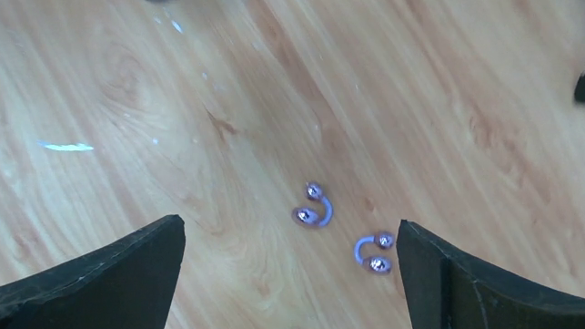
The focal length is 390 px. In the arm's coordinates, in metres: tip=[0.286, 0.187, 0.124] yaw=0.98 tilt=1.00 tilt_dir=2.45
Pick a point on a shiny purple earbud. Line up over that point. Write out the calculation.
Shiny purple earbud: pixel (307, 216)
Where the gripper would land: (274, 226)
Error right in the picture ≈ 0.021 m
Error up in the picture ≈ 0.006 m
Picture right, in the arm's axes = (cos(yaw), sin(yaw)) = (cos(0.98), sin(0.98)) = (0.557, 0.830)
Picture up, in the arm's axes = (-sin(yaw), cos(yaw)) = (-0.830, 0.557)
Move = error right × picture right + error up × picture up = 0.021 × (0.557, 0.830) + 0.006 × (-0.830, 0.557) = (0.007, 0.021) m
New position = tip + move = (0.286, 0.187) + (0.007, 0.021) = (0.293, 0.208) m
Distance to move = √(0.007² + 0.021²) = 0.022 m
Lined up before moving (within 0.02 m)? 0.022 ≥ 0.02, so no
